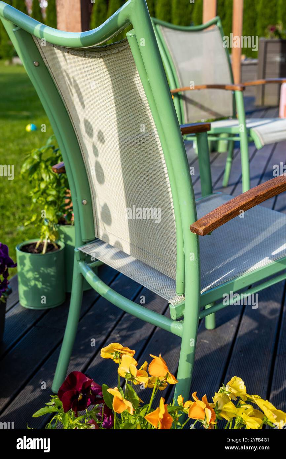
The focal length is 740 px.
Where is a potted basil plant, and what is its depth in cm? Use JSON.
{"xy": [48, 243], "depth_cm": 217.4}
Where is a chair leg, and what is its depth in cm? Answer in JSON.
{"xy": [69, 328], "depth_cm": 178.7}
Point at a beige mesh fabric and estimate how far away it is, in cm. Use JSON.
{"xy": [118, 150], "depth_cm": 150.8}
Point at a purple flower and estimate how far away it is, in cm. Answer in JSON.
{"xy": [79, 392], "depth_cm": 131.3}
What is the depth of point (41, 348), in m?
1.941
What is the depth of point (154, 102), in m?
1.351
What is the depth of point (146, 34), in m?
1.292
